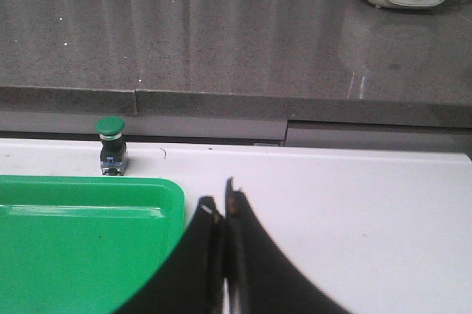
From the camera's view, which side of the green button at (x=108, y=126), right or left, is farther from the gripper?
Left.
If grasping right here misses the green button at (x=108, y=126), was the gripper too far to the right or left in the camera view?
Right.
